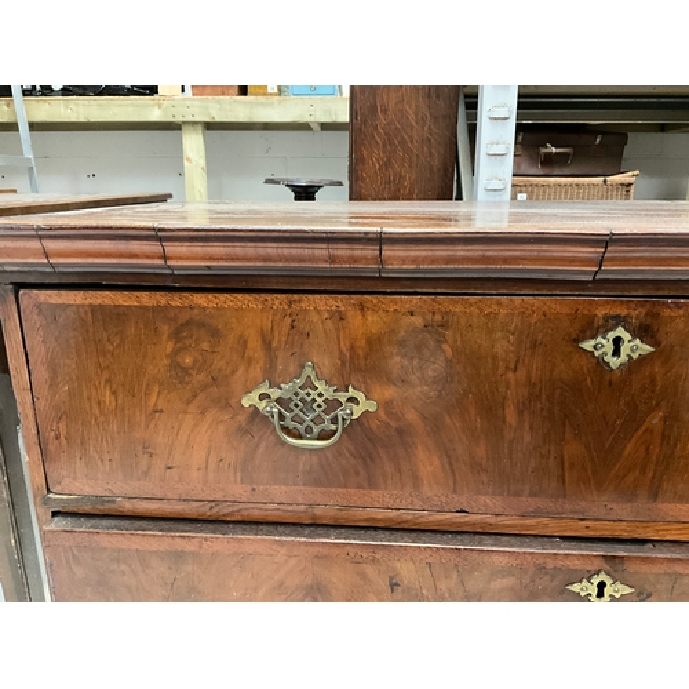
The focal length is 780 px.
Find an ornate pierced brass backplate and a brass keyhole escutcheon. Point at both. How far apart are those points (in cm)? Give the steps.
Ornate pierced brass backplate: at (309, 409), depth ≈ 71.2 cm
Brass keyhole escutcheon: at (616, 347), depth ≈ 67.4 cm
Offset in the image plane ≈ 27.5 cm
Depth offset = 71.2 - 67.4 = 3.8 cm
Distance = sqrt(offset in the image plane^2 + depth offset^2) = sqrt(27.5^2 + 3.8^2) = 27.8 cm
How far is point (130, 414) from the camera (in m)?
0.726
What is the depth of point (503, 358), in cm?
68.4
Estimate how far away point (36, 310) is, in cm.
70.6
